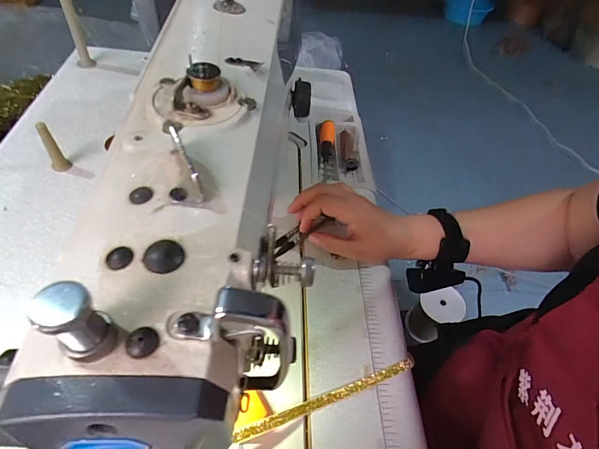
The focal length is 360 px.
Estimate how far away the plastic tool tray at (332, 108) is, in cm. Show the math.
Edge pixels: (333, 70), (360, 194)
Real size ≈ 21.9 cm
Size in pixels = √((360 - 333)² + (194 - 70)²) = 127 px
Depth = focal length · real size / size in pixels = 360 · 21.9 / 127 = 62.1 cm
